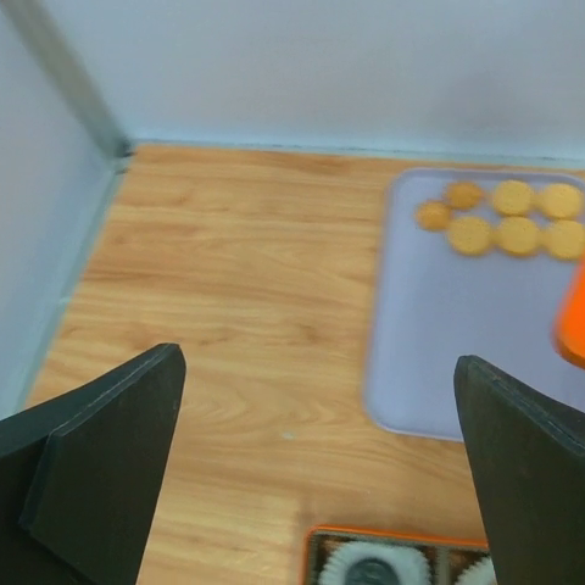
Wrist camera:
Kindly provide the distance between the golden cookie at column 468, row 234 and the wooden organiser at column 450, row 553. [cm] 31.5 centimeters
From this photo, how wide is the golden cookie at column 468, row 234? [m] 0.047 meters
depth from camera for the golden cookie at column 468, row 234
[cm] 56.3 centimeters
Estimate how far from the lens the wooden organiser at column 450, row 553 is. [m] 0.407 meters
